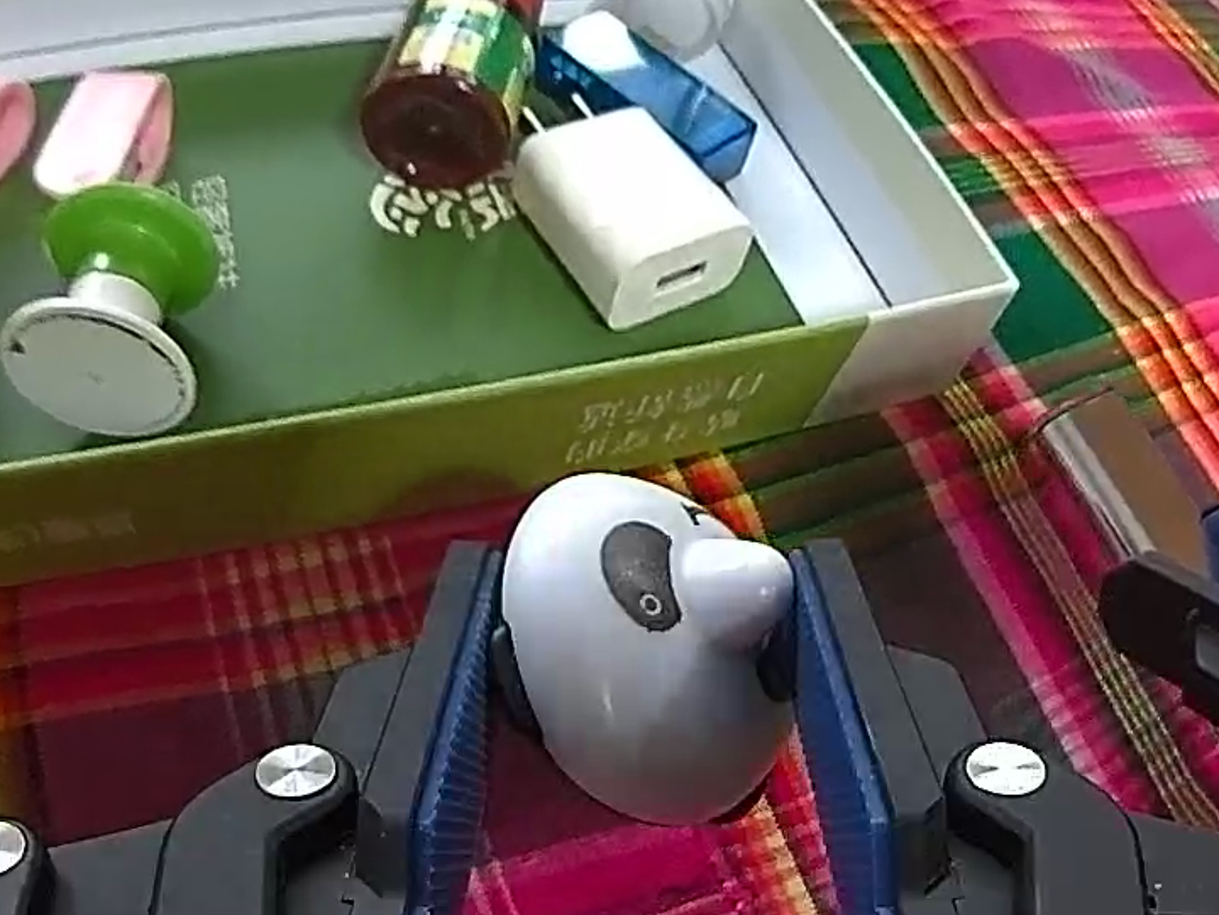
In a re-render with exponential distance fog, which would show weaker contrast, the white charger at [617, 200] or the grey-white round toy at [635, 614]?
Answer: The white charger.
Compared with the grey-white round toy at [635, 614], does the white charger at [617, 200] have more room between it and the photo's bottom edge?
Answer: Yes.
